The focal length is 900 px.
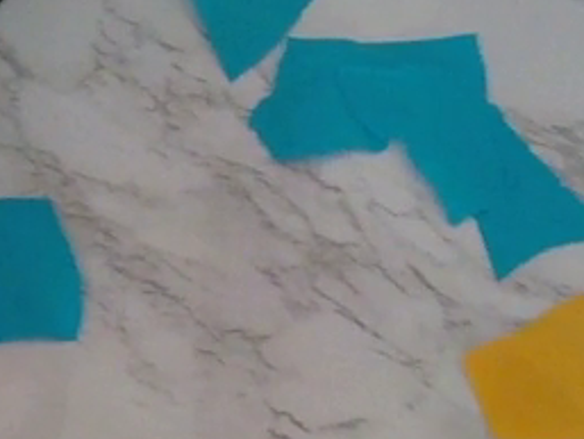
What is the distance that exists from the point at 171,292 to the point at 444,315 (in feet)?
0.292

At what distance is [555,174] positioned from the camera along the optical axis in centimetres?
34.4

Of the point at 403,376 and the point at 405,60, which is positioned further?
the point at 405,60

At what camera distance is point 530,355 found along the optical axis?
0.977 feet

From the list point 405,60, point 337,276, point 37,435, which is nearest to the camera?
point 37,435

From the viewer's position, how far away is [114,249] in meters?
0.300

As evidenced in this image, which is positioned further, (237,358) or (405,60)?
(405,60)

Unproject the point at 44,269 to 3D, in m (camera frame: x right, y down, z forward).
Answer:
(-0.082, 0.016, 0.291)

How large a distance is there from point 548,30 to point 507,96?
43 mm

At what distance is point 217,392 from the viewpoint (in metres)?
0.274

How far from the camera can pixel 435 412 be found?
0.281m

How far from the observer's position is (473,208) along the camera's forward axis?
1.081ft

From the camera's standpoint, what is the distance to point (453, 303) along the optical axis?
1.002 ft

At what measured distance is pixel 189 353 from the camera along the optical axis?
28.1 cm

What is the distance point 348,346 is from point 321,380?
16 millimetres

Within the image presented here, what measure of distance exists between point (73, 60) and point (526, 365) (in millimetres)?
199

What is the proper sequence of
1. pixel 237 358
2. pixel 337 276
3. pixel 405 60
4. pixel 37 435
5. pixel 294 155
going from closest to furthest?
pixel 37 435 < pixel 237 358 < pixel 337 276 < pixel 294 155 < pixel 405 60

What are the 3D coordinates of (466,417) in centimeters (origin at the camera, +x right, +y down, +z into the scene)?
(5.3, 6.1, 28.2)

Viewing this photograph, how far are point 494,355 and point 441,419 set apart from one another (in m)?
0.030

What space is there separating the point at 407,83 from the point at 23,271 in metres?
0.165

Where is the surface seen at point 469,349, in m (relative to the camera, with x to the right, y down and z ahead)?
(0.055, 0.042, 0.296)

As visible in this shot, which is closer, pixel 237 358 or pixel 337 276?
pixel 237 358

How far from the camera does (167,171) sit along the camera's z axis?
322mm
